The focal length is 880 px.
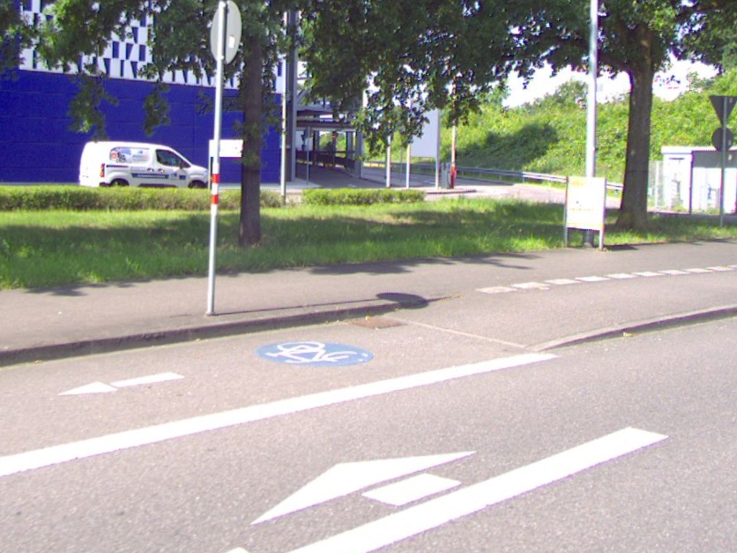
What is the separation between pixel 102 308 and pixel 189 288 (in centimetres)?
144

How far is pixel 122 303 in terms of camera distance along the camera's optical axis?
8.58m

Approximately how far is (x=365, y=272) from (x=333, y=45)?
407 inches

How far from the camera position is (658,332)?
30.5 feet

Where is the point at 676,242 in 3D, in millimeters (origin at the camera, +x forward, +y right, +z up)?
(17799, 5778, 665)

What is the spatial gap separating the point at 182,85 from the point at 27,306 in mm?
33509

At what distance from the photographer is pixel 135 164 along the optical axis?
2590 cm

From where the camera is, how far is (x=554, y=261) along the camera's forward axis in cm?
1393

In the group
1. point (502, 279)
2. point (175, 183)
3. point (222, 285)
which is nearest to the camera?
point (222, 285)

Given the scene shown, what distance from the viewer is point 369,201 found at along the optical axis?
97.1 feet

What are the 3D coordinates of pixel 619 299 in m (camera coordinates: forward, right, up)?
(10.65, 2.81, -0.22)

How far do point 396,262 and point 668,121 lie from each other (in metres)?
51.0

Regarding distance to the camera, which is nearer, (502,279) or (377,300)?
(377,300)

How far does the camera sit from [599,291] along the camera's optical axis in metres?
11.1

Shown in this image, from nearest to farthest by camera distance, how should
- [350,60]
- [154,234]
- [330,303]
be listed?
[330,303] → [154,234] → [350,60]

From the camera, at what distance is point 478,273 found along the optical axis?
1214cm

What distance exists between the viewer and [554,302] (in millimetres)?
10221

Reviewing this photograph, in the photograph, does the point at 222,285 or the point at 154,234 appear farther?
the point at 154,234

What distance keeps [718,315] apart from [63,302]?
23.9ft

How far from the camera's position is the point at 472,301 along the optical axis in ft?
33.5

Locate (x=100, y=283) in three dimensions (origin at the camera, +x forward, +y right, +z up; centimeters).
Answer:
(959, -302, -10)

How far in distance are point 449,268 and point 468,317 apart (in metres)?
3.17
